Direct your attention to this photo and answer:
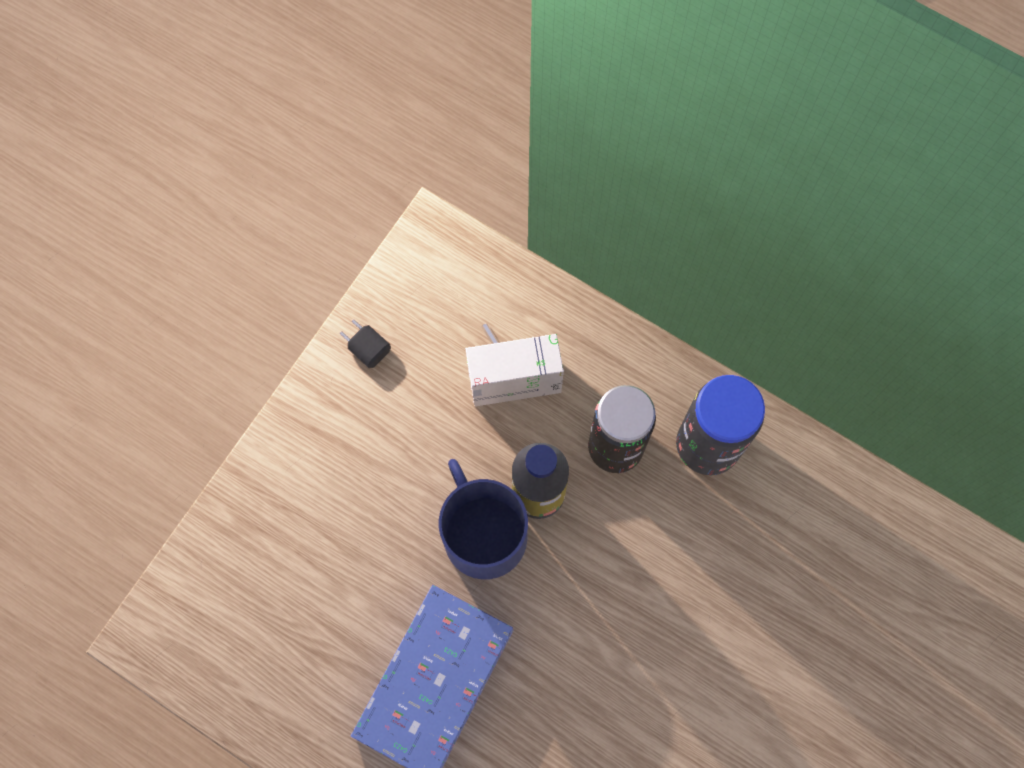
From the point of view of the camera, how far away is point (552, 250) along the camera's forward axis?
6.940 feet

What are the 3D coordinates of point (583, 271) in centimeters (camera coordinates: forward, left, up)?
(211.7, -12.2, 19.2)

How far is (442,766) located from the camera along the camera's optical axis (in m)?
1.244

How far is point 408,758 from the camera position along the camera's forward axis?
122.1 centimetres

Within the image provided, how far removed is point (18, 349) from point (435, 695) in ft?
4.714

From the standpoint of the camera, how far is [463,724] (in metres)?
1.242

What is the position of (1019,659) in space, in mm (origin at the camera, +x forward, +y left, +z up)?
(1283, -524, -285)

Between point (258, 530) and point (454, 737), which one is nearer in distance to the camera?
point (454, 737)

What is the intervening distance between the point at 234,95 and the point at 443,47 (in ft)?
1.410

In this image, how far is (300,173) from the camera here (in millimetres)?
2433

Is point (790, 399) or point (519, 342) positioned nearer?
point (519, 342)

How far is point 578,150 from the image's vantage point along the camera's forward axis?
172.8cm

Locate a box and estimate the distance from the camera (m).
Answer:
(515,370), 1.290 m

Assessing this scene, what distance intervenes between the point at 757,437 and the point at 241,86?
1541 millimetres

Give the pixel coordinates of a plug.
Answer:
(367, 345)

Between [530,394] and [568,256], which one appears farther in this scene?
[568,256]

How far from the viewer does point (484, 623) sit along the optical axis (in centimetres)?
125.8

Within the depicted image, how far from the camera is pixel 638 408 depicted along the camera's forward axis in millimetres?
1212

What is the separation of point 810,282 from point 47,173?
5.070ft
